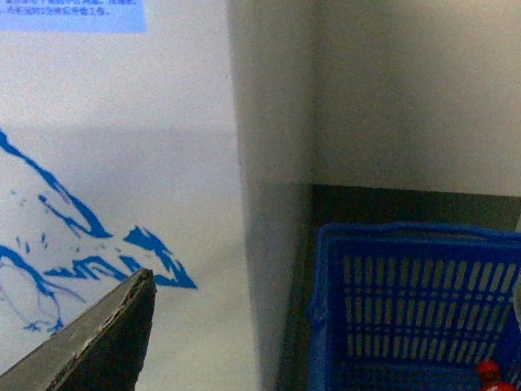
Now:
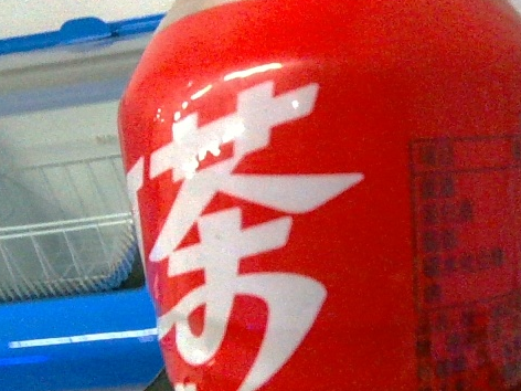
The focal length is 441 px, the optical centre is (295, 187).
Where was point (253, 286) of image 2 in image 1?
moved
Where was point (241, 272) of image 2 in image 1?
moved
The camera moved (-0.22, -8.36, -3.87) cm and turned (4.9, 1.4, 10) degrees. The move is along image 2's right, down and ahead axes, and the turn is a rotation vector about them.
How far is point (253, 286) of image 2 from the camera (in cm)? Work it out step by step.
In image 1: it moved, so can't triangulate
Depth ≈ 5.9 cm
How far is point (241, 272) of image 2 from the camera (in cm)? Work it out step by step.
In image 1: it moved, so can't triangulate
Depth ≈ 5.9 cm
